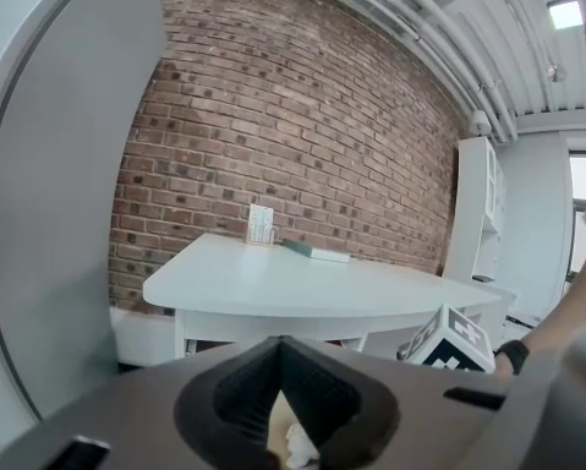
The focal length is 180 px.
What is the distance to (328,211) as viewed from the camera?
881 millimetres

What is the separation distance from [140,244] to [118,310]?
0.315 metres

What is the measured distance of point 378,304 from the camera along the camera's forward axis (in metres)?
0.247

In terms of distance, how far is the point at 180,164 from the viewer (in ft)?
2.017

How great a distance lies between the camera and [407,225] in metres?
1.125

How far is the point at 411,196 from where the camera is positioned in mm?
1113

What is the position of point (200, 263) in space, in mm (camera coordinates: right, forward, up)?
(-140, 256, -43)

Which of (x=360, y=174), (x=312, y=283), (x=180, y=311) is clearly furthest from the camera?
(x=360, y=174)

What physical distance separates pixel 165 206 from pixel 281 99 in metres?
0.672

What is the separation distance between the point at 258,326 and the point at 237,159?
660mm

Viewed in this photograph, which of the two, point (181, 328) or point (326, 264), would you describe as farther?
point (326, 264)

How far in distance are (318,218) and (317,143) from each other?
13.79 inches

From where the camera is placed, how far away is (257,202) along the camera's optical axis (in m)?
0.747

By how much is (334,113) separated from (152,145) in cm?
83.3

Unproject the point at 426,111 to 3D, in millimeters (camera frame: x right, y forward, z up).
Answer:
(1032, 1138, 955)

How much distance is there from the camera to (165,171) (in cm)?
59.6

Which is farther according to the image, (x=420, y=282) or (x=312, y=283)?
(x=420, y=282)

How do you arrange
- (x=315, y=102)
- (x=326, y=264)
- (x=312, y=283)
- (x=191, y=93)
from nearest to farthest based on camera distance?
1. (x=312, y=283)
2. (x=326, y=264)
3. (x=191, y=93)
4. (x=315, y=102)

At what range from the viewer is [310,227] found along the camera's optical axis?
2.791 ft

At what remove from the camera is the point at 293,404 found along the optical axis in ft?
0.265

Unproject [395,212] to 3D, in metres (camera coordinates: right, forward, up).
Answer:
(0.626, 1.063, 0.144)

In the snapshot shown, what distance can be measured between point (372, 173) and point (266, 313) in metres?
1.008

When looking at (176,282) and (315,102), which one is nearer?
(176,282)
